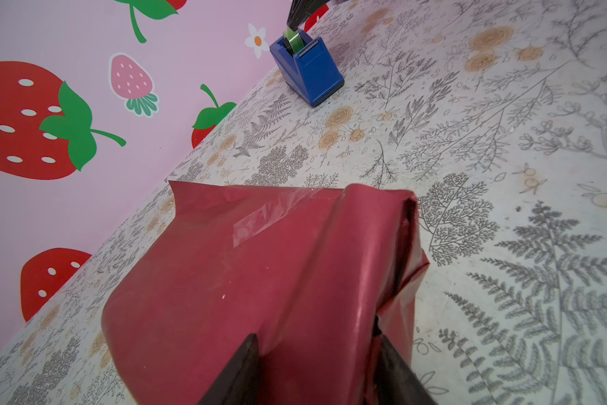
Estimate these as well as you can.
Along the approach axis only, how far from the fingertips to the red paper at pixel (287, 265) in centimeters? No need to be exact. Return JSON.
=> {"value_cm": 3}
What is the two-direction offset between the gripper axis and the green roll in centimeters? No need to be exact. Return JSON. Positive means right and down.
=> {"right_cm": -3, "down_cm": -15}
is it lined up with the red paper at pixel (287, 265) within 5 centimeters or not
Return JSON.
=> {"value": true}
